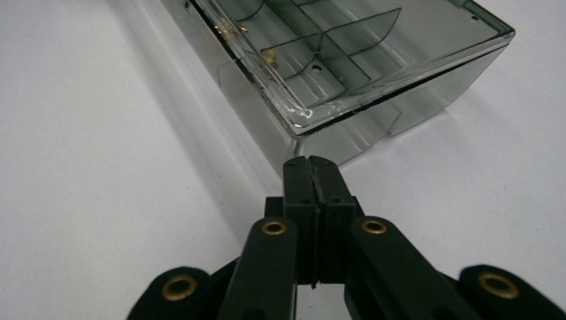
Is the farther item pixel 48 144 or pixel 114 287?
pixel 48 144

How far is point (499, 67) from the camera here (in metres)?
0.20

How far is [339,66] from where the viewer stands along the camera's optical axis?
15.4 cm

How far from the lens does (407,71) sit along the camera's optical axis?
11.2 cm

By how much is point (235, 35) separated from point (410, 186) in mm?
106

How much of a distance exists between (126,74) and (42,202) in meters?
0.08

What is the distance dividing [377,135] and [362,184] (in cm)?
2.4

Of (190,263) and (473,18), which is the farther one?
(473,18)

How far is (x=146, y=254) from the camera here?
0.11m

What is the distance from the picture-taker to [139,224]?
118 millimetres

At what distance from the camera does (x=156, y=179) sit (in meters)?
0.13

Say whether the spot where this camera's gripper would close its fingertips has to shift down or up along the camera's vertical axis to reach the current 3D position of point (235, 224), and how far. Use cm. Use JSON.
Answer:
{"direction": "down", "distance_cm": 2.1}

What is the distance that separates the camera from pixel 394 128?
5.71 inches

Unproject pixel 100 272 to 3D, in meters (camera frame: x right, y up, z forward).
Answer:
(-0.068, -0.042, 0.108)

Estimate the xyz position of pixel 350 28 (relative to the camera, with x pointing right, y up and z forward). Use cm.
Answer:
(3.8, 7.4, 16.3)

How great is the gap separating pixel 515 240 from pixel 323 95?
0.12m

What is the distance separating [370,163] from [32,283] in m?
0.15

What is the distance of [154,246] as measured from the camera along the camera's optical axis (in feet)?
0.38

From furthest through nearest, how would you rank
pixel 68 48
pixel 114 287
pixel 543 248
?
pixel 68 48, pixel 543 248, pixel 114 287

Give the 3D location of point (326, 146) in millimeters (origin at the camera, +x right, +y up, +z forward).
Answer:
(15, 5, 101)

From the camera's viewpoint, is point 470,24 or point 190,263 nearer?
point 190,263

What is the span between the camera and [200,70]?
0.547 feet

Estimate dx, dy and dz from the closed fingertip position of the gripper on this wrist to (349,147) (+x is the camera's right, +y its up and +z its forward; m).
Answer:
(0.020, 0.012, 0.015)

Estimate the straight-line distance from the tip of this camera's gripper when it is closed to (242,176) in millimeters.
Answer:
35

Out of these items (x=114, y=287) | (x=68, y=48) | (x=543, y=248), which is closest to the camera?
(x=114, y=287)

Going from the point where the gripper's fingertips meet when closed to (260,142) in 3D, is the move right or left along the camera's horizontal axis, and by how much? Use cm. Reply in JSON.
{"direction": "left", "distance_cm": 1.9}
